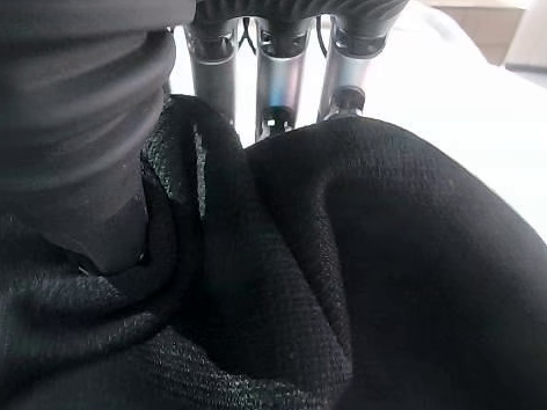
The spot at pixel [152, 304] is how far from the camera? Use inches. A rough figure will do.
I'd estimate 3in.
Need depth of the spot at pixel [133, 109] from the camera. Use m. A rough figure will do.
It's 0.06m away.
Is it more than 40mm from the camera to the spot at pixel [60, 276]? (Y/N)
Y
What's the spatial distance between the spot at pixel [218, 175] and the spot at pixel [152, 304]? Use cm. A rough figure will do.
My estimate is 3cm.
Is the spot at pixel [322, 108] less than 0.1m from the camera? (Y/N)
N
